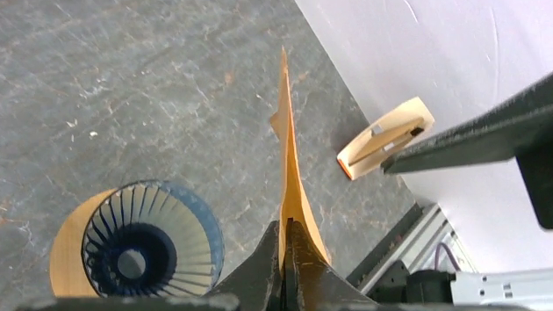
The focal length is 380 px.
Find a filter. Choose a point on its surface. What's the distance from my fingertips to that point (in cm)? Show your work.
Where the fingertips would meet: at (285, 230), depth ≈ 14.9 cm
Filter: at (154, 247), depth ≈ 31.2 cm
Ahead = object depth - fingertip depth = 31.2 - 14.9 = 16.3 cm
Right of the fingertips ≈ -11.1 cm
Down from the fingertips ≈ 3.5 cm
Total distance = √(ahead² + right² + down²) = √(16.3² + (-11.1)² + 3.5²) = 20.0 cm
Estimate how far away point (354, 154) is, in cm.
69.0
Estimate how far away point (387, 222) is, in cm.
71.1
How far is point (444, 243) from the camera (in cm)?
79.2
